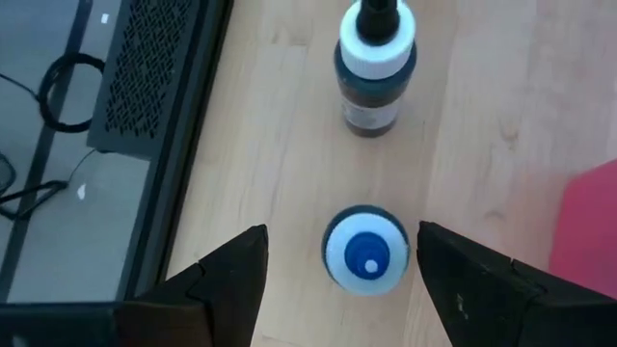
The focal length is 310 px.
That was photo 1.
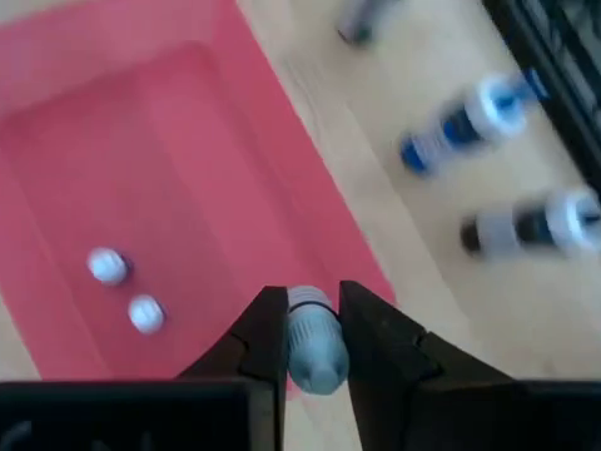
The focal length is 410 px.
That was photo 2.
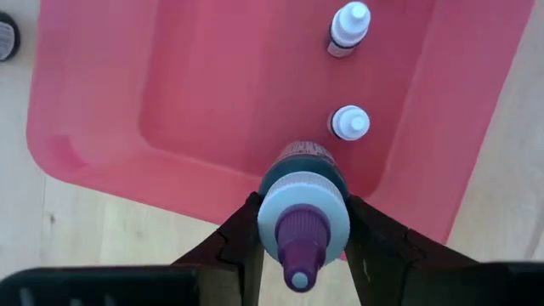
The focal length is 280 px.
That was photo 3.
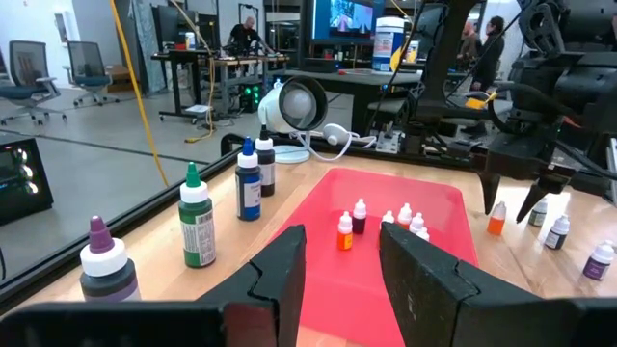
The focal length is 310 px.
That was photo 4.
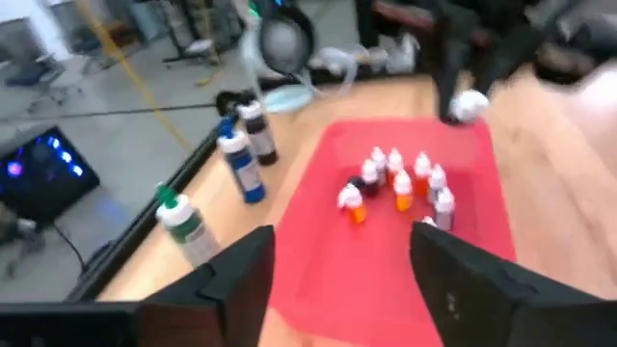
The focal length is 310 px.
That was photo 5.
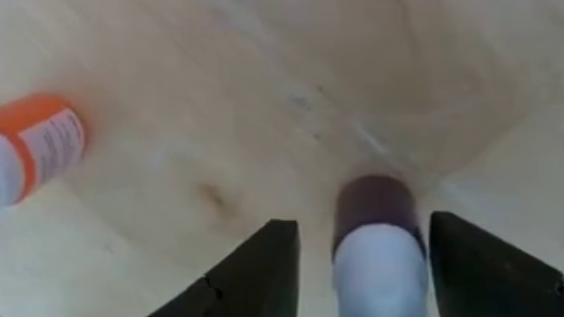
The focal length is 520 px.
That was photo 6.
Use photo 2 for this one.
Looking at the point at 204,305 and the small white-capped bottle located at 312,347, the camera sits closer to the small white-capped bottle located at 312,347.
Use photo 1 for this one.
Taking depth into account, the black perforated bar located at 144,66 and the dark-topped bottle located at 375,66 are 0.173 m apart.
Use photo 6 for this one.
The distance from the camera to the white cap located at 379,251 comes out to 0.091 m.
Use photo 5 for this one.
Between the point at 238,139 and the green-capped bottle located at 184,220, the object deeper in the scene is the point at 238,139.
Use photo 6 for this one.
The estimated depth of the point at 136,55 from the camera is 0.119 m.
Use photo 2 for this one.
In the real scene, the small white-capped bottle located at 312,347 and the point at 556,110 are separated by 0.360 m, point to point.
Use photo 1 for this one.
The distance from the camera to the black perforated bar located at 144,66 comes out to 0.210 m.
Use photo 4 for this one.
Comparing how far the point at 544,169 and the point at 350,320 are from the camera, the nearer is the point at 350,320.
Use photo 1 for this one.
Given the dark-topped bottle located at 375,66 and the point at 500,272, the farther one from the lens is the dark-topped bottle located at 375,66.
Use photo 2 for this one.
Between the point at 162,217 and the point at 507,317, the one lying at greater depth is the point at 507,317.
